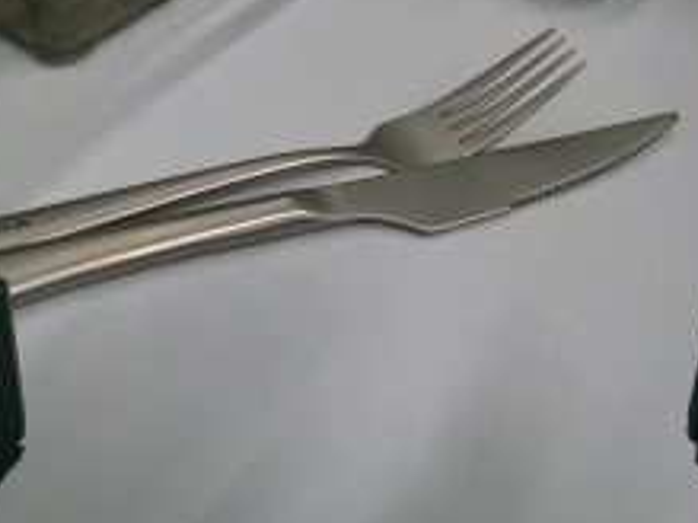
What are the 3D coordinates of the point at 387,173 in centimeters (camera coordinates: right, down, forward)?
(1.0, -2.4, 19.0)

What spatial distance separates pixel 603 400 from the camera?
158 mm

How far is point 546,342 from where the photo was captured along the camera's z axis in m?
0.166

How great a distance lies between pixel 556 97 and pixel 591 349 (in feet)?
0.309

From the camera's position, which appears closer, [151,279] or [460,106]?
[151,279]

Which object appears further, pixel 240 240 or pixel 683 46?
pixel 683 46

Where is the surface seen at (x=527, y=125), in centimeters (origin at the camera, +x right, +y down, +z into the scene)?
(5.4, -4.1, 21.4)

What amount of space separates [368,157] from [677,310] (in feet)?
0.288

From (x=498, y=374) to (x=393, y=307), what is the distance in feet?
0.092

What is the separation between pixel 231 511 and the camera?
0.430 ft

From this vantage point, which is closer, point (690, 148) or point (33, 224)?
point (33, 224)

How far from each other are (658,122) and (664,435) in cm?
10.5

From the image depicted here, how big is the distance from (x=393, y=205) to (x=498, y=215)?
0.029m

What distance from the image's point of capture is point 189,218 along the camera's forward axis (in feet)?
0.556

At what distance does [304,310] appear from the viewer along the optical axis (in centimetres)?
16.2

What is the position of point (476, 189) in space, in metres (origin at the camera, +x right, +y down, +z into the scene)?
(0.034, -0.019, 0.191)

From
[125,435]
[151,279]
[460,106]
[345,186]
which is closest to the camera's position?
[125,435]

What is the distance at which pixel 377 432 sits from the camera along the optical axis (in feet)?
0.478

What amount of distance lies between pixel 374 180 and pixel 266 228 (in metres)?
0.035

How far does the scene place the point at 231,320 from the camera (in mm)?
158

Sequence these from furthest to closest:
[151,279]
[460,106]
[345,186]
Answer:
[460,106]
[345,186]
[151,279]

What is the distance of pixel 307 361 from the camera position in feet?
0.504

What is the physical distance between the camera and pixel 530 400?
0.510 ft
